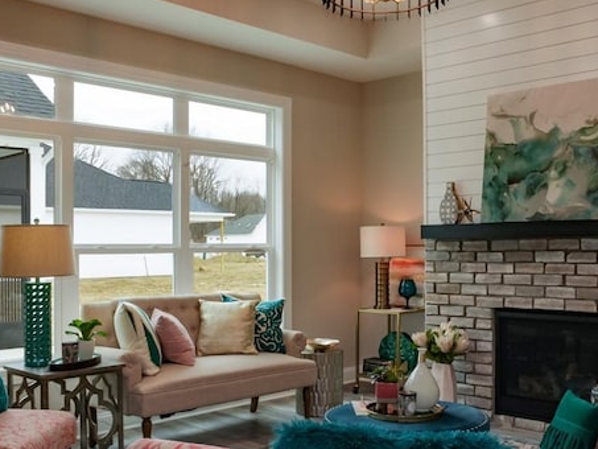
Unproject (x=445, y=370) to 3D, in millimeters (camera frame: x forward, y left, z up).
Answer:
(4667, -976, -973)

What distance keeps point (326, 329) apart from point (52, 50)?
10.2 feet

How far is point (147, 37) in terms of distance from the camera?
506 centimetres

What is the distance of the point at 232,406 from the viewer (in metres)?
5.35

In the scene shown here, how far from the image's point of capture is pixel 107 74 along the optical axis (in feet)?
15.9

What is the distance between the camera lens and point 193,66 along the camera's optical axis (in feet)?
17.4

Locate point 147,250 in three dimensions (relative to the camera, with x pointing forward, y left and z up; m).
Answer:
(5.13, 1.08, -0.18)

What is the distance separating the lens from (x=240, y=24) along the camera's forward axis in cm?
490

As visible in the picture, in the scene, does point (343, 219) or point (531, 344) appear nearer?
point (531, 344)

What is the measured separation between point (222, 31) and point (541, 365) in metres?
3.16

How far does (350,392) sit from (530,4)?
323 cm

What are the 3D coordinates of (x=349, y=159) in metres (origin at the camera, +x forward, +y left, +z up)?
(6.40, -0.45, 0.59)

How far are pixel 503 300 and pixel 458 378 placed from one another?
25.9 inches

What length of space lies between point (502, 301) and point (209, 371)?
6.51ft

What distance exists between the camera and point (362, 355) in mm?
6351

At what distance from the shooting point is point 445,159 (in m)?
5.03

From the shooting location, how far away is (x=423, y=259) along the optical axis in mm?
5947

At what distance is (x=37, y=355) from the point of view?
3766mm

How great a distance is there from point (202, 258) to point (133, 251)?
1.97 ft

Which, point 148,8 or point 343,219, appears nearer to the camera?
point 148,8

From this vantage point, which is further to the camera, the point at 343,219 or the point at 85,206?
the point at 343,219
